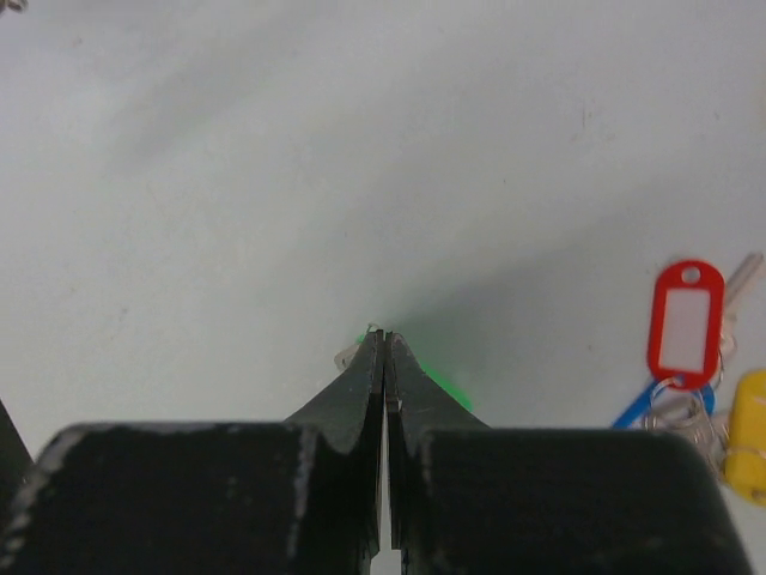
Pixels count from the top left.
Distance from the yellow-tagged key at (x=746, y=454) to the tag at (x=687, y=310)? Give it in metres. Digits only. 0.055
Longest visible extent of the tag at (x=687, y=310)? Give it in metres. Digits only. 0.048
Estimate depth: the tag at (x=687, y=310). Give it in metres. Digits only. 0.171
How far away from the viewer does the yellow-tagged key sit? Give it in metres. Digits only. 0.166
